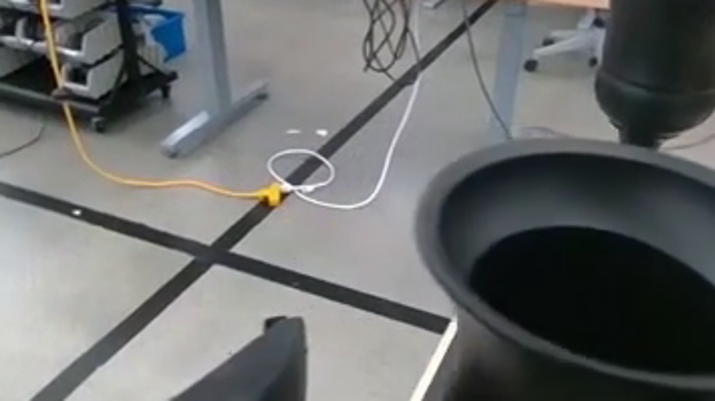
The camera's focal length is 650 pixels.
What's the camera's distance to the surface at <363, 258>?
The camera is 205.3 centimeters from the surface at <363, 258>.
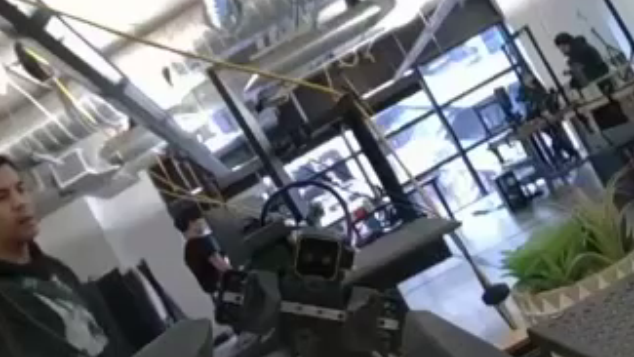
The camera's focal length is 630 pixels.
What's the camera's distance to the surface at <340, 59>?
The camera is 543.2 centimeters from the surface at <340, 59>.
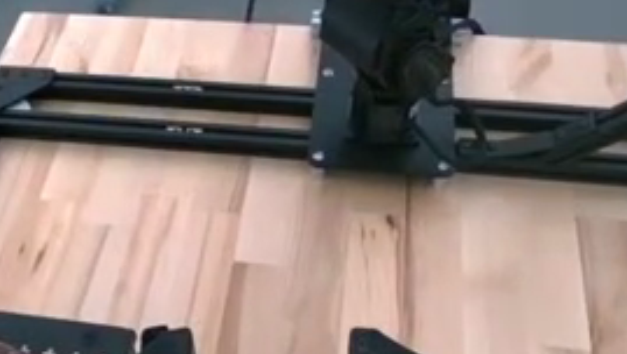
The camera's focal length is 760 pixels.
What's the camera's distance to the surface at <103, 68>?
The camera is 76.6 centimeters from the surface at <103, 68>.
